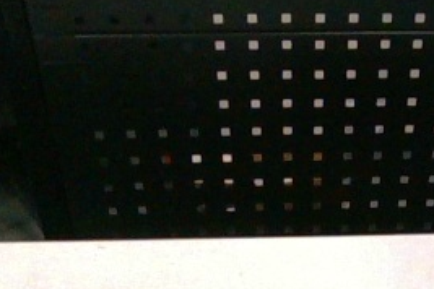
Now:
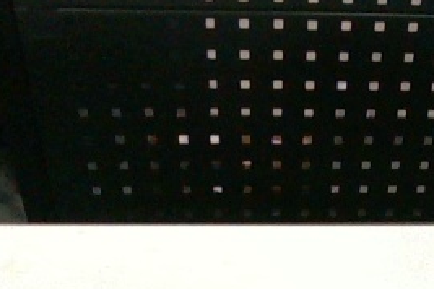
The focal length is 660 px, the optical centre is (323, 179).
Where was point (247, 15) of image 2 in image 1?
[257, 36]
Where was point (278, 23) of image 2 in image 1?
[287, 43]
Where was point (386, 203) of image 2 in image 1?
[396, 217]
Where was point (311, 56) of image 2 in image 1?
[319, 74]
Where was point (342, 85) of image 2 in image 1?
[350, 102]
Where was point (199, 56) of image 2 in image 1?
[210, 77]
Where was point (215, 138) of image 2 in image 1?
[227, 157]
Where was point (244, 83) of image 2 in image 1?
[255, 103]
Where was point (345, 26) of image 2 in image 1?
[351, 45]
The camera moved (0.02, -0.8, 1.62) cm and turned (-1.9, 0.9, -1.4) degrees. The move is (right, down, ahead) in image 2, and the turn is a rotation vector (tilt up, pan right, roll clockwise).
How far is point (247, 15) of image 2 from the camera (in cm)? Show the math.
Match in image 1: (257, 36)
Lens distortion: small
Without the rotation = (257, 36) rotated by (1.9, -0.9, 1.4) degrees = (250, 11)
Shift in y = 11 - 15 = -4 px, too small to triangulate
Estimated depth ≈ 71.1 cm
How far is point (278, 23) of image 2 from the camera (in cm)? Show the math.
Match in image 1: (287, 43)
Lens distortion: small
Without the rotation = (287, 43) rotated by (1.9, -0.9, 1.4) degrees = (280, 19)
Shift in y = 19 - 23 = -4 px, too small to triangulate
Estimated depth ≈ 71.9 cm
